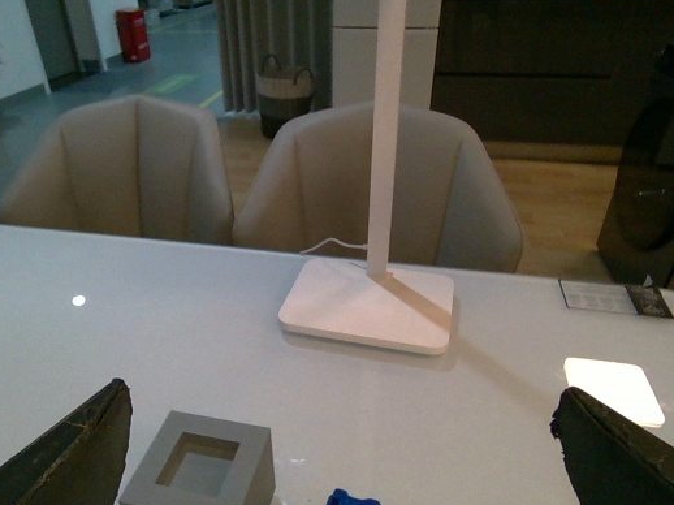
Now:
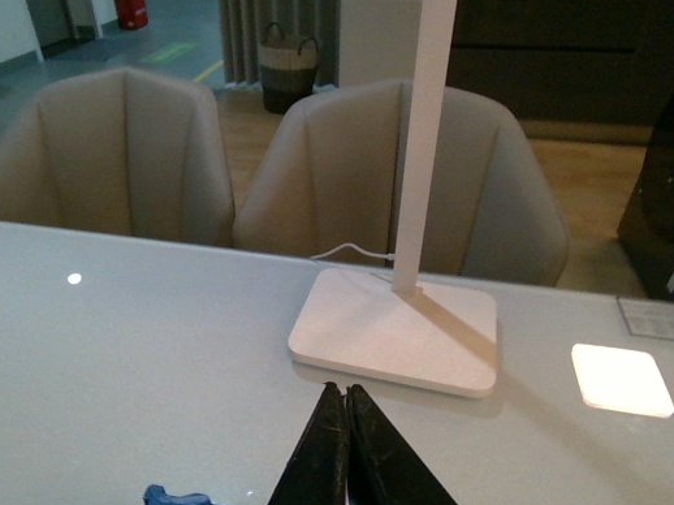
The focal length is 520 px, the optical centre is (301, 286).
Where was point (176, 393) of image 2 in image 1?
[185, 356]
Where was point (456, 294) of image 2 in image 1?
[420, 277]
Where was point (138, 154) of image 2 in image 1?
[149, 169]
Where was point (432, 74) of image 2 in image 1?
[388, 93]
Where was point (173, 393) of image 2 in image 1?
[183, 356]
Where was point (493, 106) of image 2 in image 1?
[458, 124]
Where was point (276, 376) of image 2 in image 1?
[269, 343]
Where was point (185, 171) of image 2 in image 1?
[190, 183]
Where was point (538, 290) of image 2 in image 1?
[492, 275]
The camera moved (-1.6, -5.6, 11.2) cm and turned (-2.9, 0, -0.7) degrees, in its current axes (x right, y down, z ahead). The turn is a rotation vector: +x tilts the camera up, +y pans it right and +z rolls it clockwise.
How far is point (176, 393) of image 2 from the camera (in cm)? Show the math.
In image 1: (185, 356)
Lens distortion: small
With the camera's turn undone = (185, 356) rotated by (2.9, 0, 0.7) degrees = (185, 328)
Disparity in y = 328 − 393 = -65 px
Pixels from centre = 328 − 286 = 42 px
Depth = (focal length × move down − pixels from centre × move ahead) ÷ disparity = (520 × (-5.6) − 42 × 11.2) ÷ (-65) = (-2912 − 470.4) ÷ (-65) = -3382.4 ÷ (-65) = 52.0 cm
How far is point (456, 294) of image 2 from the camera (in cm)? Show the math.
In image 1: (420, 277)
Lens distortion: small
With the camera's turn undone = (420, 277) rotated by (2.9, 0, 0.7) degrees = (421, 252)
Disparity in y = 252 − 294 = -42 px
Pixels from centre = 252 − 286 = -34 px
Depth = (focal length × move down − pixels from centre × move ahead) ÷ disparity = (520 × (-5.6) − (-34) × 11.2) ÷ (-42) = (-2912 − (-380.8)) ÷ (-42) = -2531.2 ÷ (-42) = 60.3 cm
